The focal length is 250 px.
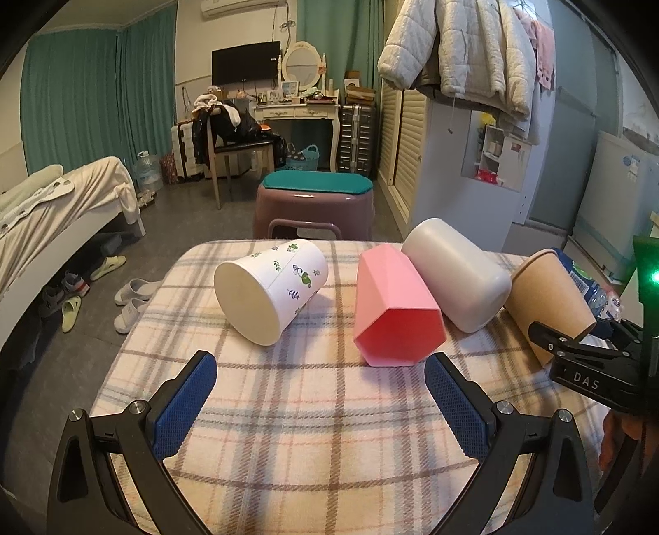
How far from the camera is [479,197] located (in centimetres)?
101.0

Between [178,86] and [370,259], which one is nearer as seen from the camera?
[370,259]

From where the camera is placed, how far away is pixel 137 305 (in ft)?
2.736

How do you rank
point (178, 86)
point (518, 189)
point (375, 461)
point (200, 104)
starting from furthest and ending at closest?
point (178, 86) → point (200, 104) → point (518, 189) → point (375, 461)

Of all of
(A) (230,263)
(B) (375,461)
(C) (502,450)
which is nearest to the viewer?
(C) (502,450)

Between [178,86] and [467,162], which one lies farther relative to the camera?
[178,86]

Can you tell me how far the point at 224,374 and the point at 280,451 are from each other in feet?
0.239

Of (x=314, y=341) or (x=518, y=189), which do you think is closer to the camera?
(x=314, y=341)

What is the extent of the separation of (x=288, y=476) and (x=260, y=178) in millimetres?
2373

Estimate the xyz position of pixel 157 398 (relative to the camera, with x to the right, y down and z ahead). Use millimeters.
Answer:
(-55, 40, 66)

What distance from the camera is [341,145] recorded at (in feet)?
6.379

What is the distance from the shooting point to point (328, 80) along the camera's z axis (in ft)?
5.948

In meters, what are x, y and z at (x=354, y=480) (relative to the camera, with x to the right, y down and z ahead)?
(0.020, 0.118, 0.117)

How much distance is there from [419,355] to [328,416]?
3.18 inches

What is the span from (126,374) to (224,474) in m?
0.122

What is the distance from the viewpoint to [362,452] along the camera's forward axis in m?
0.131

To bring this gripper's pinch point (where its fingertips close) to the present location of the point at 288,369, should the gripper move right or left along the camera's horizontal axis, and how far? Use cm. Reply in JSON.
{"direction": "left", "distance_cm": 2.3}

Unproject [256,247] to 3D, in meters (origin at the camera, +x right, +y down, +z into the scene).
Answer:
(-0.079, -0.043, 0.308)

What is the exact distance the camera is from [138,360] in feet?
0.565

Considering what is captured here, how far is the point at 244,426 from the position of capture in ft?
0.468

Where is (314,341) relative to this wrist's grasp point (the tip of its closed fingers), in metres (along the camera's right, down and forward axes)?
(-0.004, 0.013, 0.072)

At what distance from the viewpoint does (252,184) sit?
2065 millimetres

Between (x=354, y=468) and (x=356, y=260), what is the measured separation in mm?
219

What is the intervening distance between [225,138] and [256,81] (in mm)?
1161

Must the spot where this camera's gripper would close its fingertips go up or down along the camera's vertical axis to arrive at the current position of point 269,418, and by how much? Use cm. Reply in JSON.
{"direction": "down", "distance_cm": 5.6}

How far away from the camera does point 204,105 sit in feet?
3.992

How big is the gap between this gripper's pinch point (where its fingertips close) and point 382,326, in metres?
0.048
